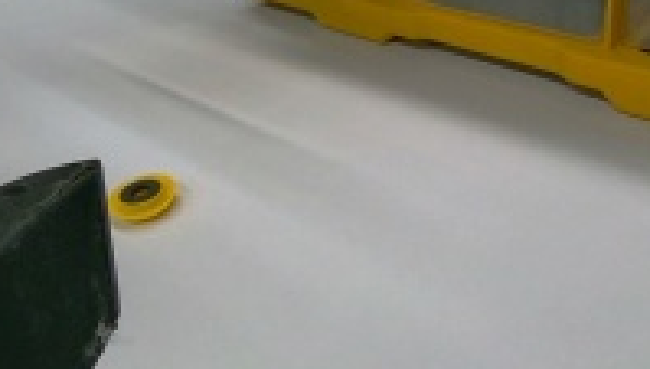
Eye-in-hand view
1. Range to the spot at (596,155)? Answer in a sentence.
In this image, the depth of the spot at (596,155) is roughly 27.8 centimetres.
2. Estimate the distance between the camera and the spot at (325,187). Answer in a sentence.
The distance from the camera to the spot at (325,187) is 29.3 centimetres.
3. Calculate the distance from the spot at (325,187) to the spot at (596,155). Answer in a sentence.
Going straight from the spot at (325,187) to the spot at (596,155) covers 11.1 centimetres.
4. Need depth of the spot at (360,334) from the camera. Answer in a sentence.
The z-distance from the camera to the spot at (360,334) is 22.6 centimetres.
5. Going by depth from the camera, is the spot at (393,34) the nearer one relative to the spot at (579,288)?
no
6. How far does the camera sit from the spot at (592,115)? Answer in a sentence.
The z-distance from the camera to the spot at (592,115) is 30.1 centimetres.
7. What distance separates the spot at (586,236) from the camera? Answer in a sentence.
Seen from the camera, the spot at (586,236) lies at a depth of 24.2 centimetres.
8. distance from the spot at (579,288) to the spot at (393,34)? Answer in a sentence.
The Euclidean distance from the spot at (579,288) to the spot at (393,34) measures 20.4 centimetres.
